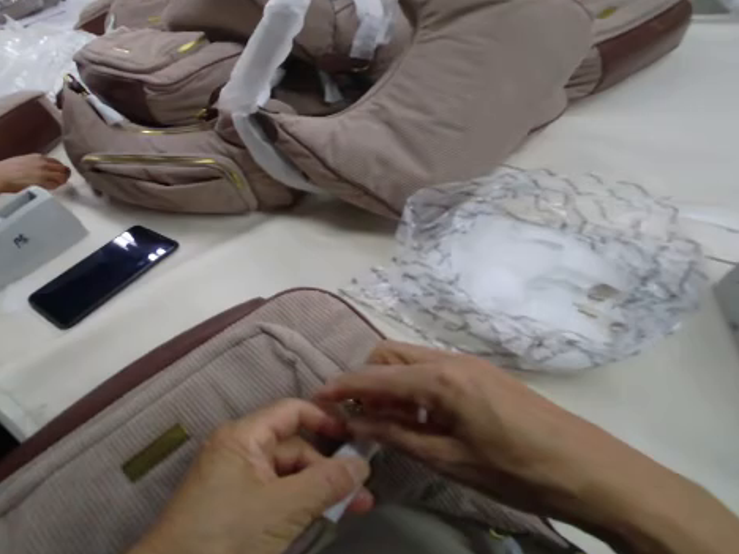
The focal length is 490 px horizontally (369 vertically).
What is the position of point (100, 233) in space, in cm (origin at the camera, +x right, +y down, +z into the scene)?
(-34.8, -6.8, 59.5)

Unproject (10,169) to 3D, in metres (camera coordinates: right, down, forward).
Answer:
(-0.468, -0.176, 0.541)

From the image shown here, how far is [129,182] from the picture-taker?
1.785ft

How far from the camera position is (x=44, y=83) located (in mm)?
765

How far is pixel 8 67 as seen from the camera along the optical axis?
0.79 metres

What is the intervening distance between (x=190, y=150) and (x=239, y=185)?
81 millimetres

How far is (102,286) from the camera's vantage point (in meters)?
0.53

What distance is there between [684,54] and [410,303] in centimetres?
71.8

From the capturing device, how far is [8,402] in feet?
1.44

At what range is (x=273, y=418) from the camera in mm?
288

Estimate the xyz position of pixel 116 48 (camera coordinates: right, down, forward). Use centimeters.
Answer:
(-34.5, -42.5, 56.7)

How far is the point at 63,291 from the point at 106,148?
0.781 ft

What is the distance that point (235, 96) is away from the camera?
36.7 cm

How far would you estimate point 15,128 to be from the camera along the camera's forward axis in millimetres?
642

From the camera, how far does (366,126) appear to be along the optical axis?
484mm
